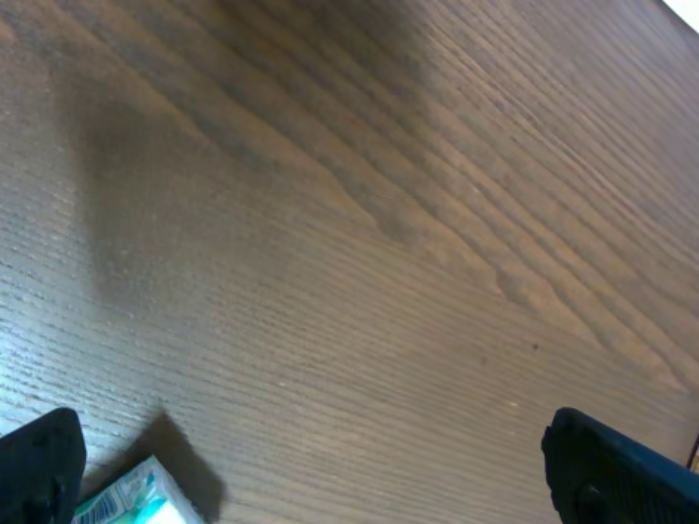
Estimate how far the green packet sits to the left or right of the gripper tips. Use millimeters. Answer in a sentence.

Compared with the fingertips, the green packet sits off to the side by 60 mm to the left.

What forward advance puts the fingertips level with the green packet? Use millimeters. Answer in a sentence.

Ignoring sideways offset, the green packet is ahead of the fingertips along the tool axis by 48 mm.

